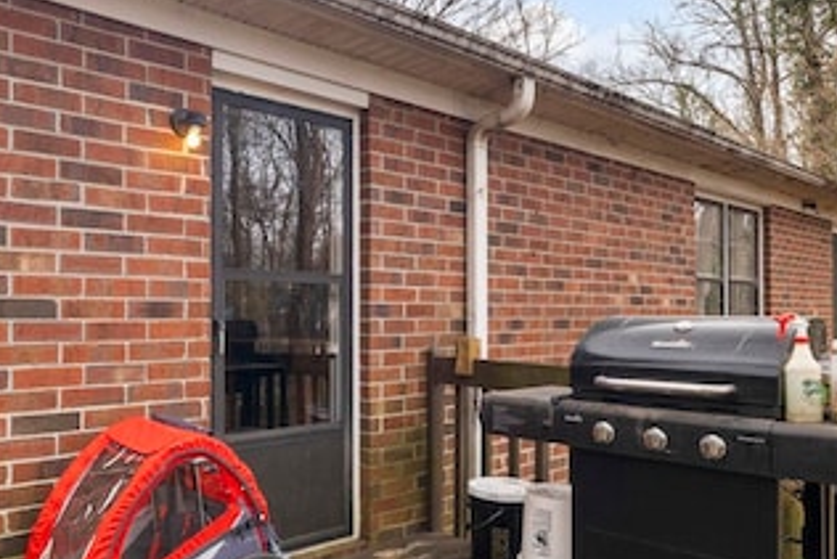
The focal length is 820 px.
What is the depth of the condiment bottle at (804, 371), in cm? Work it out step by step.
Edges: (802, 319), (805, 423)
Physical size ≈ 29.4 cm
Apparent size = √((805 - 802)² + (423 - 319)²) = 104 px
Distance from the camera = focal length × physical size / apparent size = 820 × 29.4 / 104 = 231.8 cm
